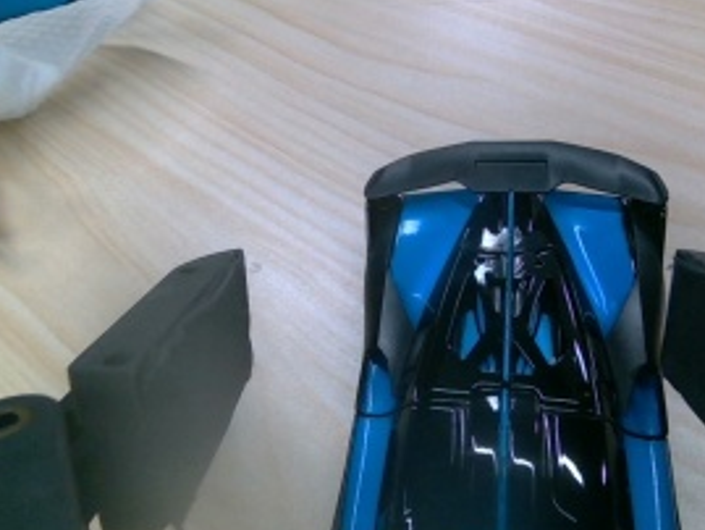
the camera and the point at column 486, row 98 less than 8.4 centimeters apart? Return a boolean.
false
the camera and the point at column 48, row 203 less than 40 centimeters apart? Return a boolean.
true
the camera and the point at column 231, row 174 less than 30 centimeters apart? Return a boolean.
true
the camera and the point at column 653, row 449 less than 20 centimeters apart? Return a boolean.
true
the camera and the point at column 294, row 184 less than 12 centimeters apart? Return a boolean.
false
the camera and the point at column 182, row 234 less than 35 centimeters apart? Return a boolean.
true
